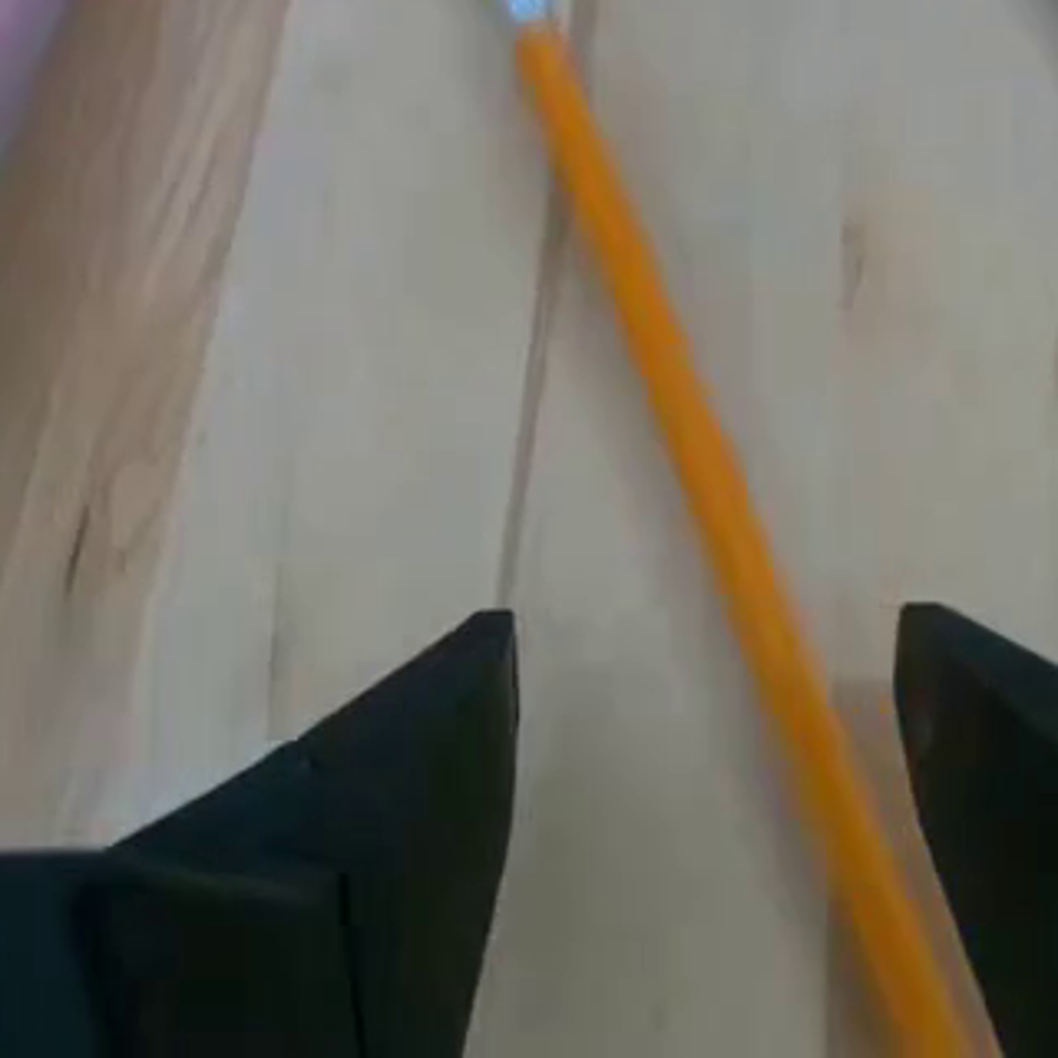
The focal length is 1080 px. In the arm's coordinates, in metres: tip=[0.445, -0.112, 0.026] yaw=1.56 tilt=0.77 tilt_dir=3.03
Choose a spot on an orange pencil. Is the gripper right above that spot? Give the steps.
Orange pencil: pixel (758, 606)
Going straight down, the gripper lands at: (683, 715)
Error right in the image ~ 0.010 m
Error up in the image ~ 0.013 m
Image right, in the arm's axes = (cos(yaw), sin(yaw)) = (cos(1.56), sin(1.56)) = (0.011, 1.000)
Image up, in the arm's axes = (-sin(yaw), cos(yaw)) = (-1.000, 0.011)
Move = error right * image right + error up * image up = 0.010 * (0.011, 1.000) + 0.013 * (-1.000, 0.011) = (-0.013, 0.010) m
Target = tip + move = (0.445, -0.112) + (-0.013, 0.010) = (0.432, -0.102) m
Distance to move = sqrt((-0.013)**2 + 0.010**2) = 0.016 m
Lined up (within 0.02 m)? 0.016 < 0.02, so yes
